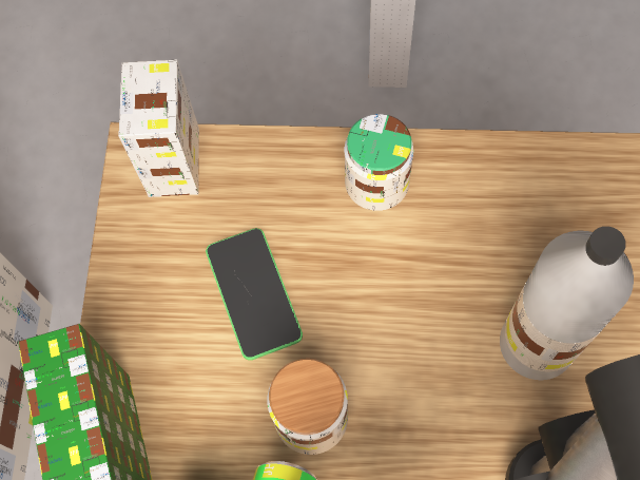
Between the bottle at [566, 302] and the phone at [253, 293], the one lying at greater depth is the phone.
The distance between the lens and the spot at pixel [398, 128] is 1.03 m.
From the lens, the jar at [377, 161] is about 1.01 m away.
The distance from the camera to the box at [159, 128] is 0.98 m.
In this image, the depth of the spot at pixel [334, 409] is roughly 0.90 m.
The straight-line distance between the phone at [253, 293] and the box at [159, 128] is 0.23 m.
The estimated depth of the spot at pixel [532, 334] from the camera is 0.91 m.
